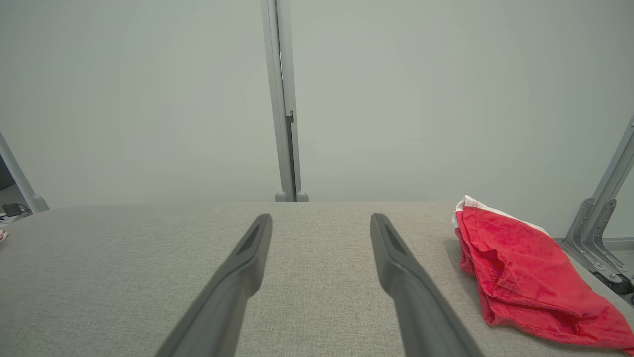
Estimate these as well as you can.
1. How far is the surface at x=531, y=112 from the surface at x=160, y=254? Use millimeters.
About 940 mm.
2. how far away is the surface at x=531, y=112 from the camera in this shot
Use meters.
About 0.663 m.
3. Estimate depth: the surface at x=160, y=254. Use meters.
About 0.351 m.
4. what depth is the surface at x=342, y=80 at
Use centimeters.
About 66.7 cm.
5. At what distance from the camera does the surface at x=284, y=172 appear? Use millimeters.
About 816 mm.
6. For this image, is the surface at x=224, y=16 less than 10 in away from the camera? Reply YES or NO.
NO.
